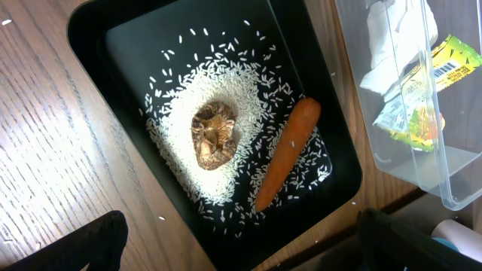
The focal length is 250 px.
the carrot max extent - 13cm
